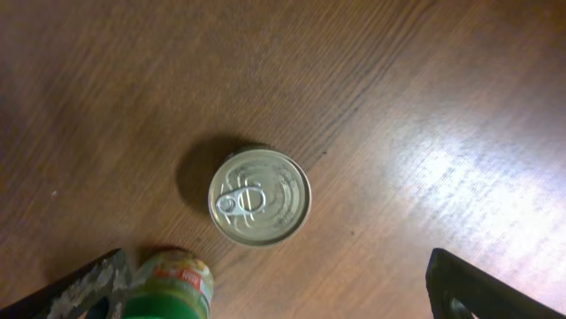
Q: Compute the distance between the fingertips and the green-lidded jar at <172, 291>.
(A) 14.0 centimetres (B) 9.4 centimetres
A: (A)
